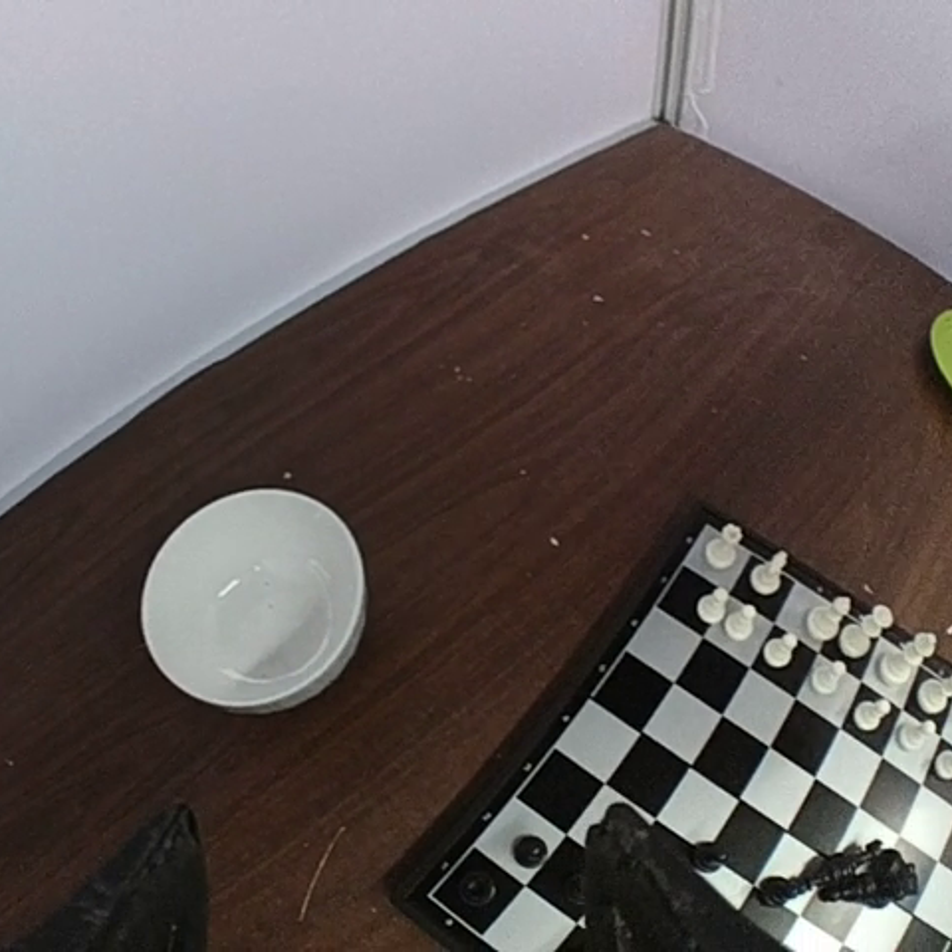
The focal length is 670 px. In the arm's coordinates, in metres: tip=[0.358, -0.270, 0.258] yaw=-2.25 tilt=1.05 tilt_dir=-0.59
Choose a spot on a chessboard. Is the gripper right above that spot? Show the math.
Chessboard: at (677, 724)
Going straight down, the gripper lands at: (464, 890)
Offset right in the image ≈ 0.111 m
Offset up in the image ≈ 0.074 m
Image right, in the arm's axes = (cos(yaw), sin(yaw)) = (cos(-2.25), sin(-2.25)) = (-0.628, -0.778)
Image up, in the arm's axes = (-sin(yaw), cos(yaw)) = (0.778, -0.628)
Move = offset right × image right + offset up × image up = 0.111 × (-0.628, -0.778) + 0.074 × (0.778, -0.628) = (-0.012, -0.133) m
Goal = tip + move = (0.358, -0.270) + (-0.012, -0.133) = (0.346, -0.403) m
Length of the move = √((-0.012)² + (-0.133)²) = 0.134 m
Lined up (within 0.02 m)? 0.134 ≥ 0.02, so no
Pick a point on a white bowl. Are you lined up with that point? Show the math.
White bowl: at (254, 595)
Going straight down, the gripper lands at: (464, 890)
Offset right in the image ≈ -0.114 m
Offset up in the image ≈ 0.161 m
Image right, in the arm's axes = (cos(yaw), sin(yaw)) = (cos(-2.25), sin(-2.25)) = (-0.628, -0.778)
Image up, in the arm's axes = (-sin(yaw), cos(yaw)) = (0.778, -0.628)
Move = offset right × image right + offset up × image up = -0.114 × (-0.628, -0.778) + 0.161 × (0.778, -0.628) = (0.197, -0.012) m
Goal = tip + move = (0.358, -0.270) + (0.197, -0.012) = (0.555, -0.282) m
Length of the move = √(0.197² + (-0.012)²) = 0.197 m
Lined up (within 0.02 m)? 0.197 ≥ 0.02, so no
